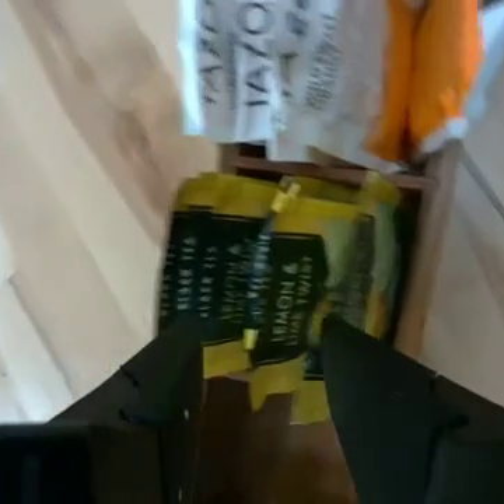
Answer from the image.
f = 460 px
Measured from the fingertips, the green-yellow sachet at 279,286 is 23 mm away.
